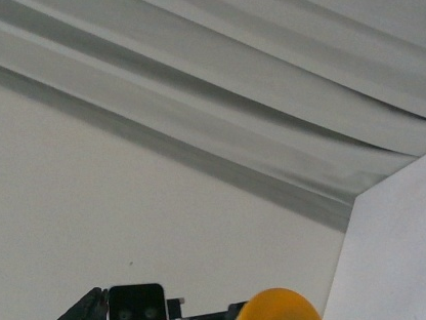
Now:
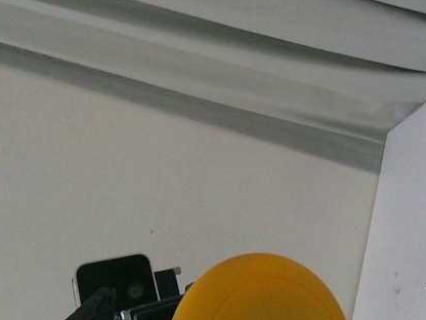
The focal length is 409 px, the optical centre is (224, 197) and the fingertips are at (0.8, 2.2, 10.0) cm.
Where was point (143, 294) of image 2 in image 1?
[156, 316]
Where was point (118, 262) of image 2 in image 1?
[138, 288]
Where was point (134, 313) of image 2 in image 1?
[192, 319]
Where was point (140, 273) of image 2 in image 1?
[155, 299]
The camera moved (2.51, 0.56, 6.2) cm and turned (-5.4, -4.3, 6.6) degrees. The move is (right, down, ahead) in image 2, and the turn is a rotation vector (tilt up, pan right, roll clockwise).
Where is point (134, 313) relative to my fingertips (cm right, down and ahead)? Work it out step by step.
Match in image 1: (192, 319)
Lens distortion: small
With the camera's turn undone = (192, 319) rotated by (5.4, 4.3, -6.6) degrees = (235, 279)
Shift in x = 235 - 134 = 101 px
Pixels from centre = 235 - 224 = 11 px
Depth = (focal length · move right - pixels from centre · move ahead) / shift = (409 · 2.51 - 11 · 6.2) / 101 = (1026.59 - 68.2) / 101 = 958.39 / 101 = 9.5 cm
Right of the camera = (x - centre x) · depth / focal length = (134 - 224) · 9.5 / 409 = -2.1 cm
Down from the camera = (y - centre y) · depth / focal length = (313 - 197) · 9.5 / 409 = 2.7 cm
From the fingertips = (right, down, depth) - fingertips = (-2.1, 2.7, 9.5) - (0.8, 2.2, 10.0) = (-2.9, 0.5, -0.5) cm
Would the fingertips close on that exact spot? maybe
